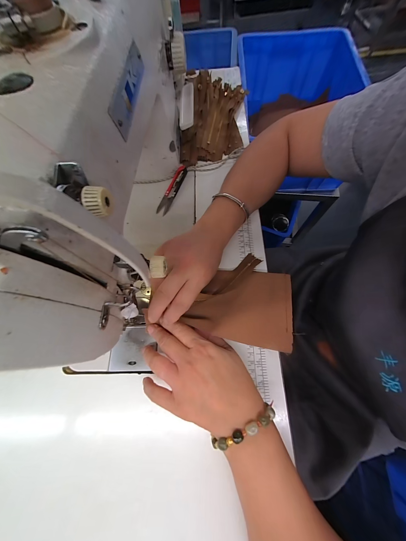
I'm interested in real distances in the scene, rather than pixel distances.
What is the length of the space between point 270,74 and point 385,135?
72.7 centimetres

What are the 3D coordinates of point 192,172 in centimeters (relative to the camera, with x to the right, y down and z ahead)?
(-1.9, -18.9, 37.2)

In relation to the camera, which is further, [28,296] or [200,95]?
[200,95]

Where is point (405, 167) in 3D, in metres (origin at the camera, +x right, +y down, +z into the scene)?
(0.215, -0.109, 0.205)

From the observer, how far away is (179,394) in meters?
0.199

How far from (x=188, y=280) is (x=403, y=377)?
0.237 metres

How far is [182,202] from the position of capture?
0.349 metres

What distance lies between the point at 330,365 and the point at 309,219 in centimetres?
63.2

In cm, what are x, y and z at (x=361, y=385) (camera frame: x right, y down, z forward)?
(26.5, 19.2, 32.2)

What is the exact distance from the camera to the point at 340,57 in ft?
2.145

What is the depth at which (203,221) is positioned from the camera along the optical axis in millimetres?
277

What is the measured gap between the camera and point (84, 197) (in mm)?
90

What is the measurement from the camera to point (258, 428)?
0.590ft

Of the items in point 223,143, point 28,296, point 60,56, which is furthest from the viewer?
point 223,143

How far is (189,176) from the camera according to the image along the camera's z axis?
1.216 ft

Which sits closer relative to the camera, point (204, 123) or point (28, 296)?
point (28, 296)

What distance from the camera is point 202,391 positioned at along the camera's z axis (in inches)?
7.77

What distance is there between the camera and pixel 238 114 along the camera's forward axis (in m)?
0.422

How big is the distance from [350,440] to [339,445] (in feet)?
0.061

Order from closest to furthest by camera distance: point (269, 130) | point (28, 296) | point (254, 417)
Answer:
point (28, 296), point (254, 417), point (269, 130)

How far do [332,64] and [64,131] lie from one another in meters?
1.007

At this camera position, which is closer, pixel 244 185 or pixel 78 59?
pixel 78 59

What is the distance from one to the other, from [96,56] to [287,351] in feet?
1.062
